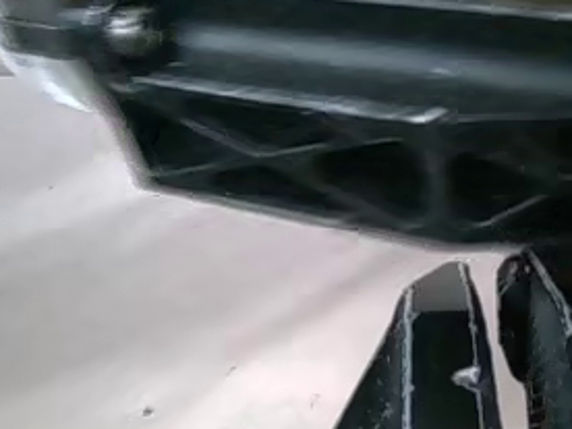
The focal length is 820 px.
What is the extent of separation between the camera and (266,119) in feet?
0.269

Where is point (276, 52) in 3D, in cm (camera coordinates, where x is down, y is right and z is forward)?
(-1.6, -0.1, 8.1)

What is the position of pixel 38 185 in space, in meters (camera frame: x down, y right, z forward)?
(-0.009, -0.073, 0.258)

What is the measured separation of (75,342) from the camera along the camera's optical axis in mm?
209

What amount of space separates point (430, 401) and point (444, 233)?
0.070ft

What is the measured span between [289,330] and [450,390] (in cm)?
12.5

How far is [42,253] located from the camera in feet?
0.773

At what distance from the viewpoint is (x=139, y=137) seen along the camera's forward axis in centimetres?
9.1

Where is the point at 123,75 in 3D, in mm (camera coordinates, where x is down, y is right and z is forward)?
(-14, -16, 85)

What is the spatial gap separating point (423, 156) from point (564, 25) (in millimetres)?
18

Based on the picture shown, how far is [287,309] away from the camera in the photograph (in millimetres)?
196

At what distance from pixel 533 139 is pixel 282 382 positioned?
12.0 cm

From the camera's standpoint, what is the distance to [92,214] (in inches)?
9.47

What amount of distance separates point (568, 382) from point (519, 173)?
0.020 metres

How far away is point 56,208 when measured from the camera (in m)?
0.247

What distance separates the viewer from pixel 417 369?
0.229 feet

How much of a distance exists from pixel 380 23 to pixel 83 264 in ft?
0.545

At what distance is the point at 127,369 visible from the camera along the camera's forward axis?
0.651 feet
